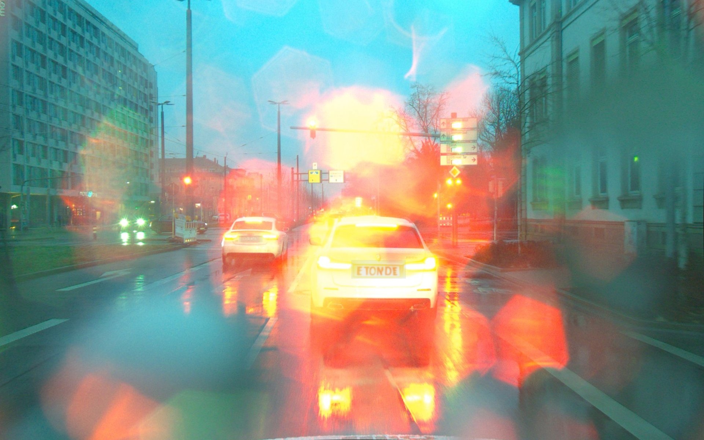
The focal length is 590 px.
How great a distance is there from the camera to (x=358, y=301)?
24.7 feet

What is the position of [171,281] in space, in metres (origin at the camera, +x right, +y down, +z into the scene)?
(-4.23, 1.42, 13.45)

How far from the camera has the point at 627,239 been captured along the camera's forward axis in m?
19.3

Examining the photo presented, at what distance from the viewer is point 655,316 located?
8.85 m

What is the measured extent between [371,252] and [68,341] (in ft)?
12.6

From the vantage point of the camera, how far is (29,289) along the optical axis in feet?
39.4

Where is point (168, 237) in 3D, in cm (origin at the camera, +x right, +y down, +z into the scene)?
(-993, 106, 3098)

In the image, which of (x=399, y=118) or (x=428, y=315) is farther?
(x=399, y=118)

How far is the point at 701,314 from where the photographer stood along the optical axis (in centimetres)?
860

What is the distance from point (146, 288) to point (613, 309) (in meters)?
8.90

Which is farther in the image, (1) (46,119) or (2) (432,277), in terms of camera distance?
(1) (46,119)

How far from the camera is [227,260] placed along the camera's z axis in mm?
17213

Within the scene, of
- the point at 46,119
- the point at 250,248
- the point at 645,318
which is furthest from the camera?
the point at 46,119

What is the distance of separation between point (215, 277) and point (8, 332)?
960cm

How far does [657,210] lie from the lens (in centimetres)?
1822

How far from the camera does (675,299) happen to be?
9.90 metres

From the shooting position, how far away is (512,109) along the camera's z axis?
27948 millimetres

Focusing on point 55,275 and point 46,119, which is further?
point 46,119

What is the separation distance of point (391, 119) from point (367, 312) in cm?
2213

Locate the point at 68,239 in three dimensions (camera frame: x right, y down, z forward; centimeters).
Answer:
(-1672, 129, 3423)

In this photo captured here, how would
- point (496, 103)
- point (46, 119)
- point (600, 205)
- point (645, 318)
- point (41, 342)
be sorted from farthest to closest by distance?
point (46, 119) → point (496, 103) → point (600, 205) → point (645, 318) → point (41, 342)

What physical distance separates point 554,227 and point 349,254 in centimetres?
2102

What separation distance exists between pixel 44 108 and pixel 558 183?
7339cm
